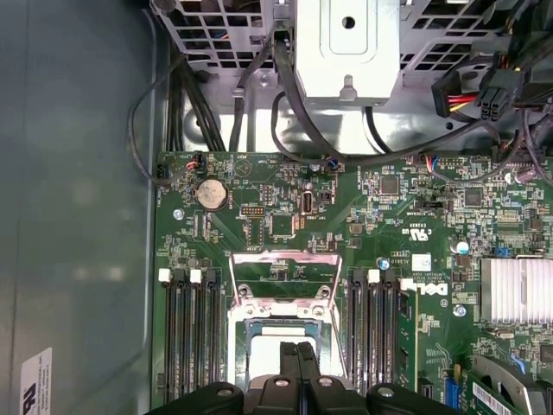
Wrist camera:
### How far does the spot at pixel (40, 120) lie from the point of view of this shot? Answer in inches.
5.0 in

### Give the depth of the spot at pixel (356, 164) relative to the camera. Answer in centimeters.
22.7 cm

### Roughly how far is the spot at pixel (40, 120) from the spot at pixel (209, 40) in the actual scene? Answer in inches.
4.7 in

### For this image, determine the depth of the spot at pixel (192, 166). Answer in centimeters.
22.2 cm

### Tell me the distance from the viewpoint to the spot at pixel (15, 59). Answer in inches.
4.5 in

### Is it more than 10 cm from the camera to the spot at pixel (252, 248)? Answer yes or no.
yes

